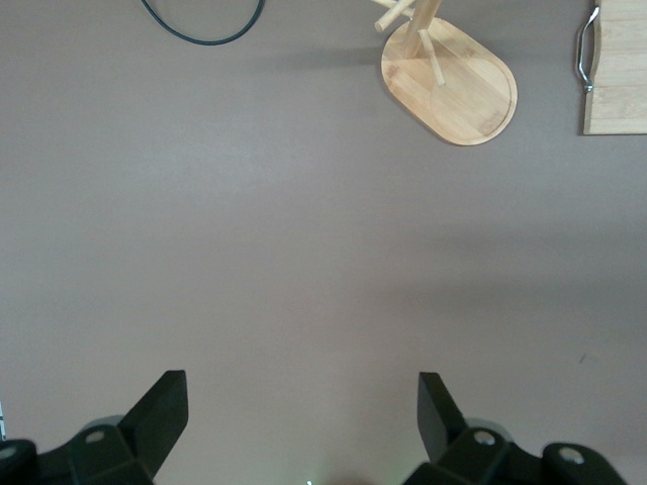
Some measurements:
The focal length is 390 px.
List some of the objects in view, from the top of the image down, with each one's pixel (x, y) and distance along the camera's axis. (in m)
1. wooden mug tree: [455, 86], 0.587 m
2. wooden board with handle: [617, 100], 0.567 m

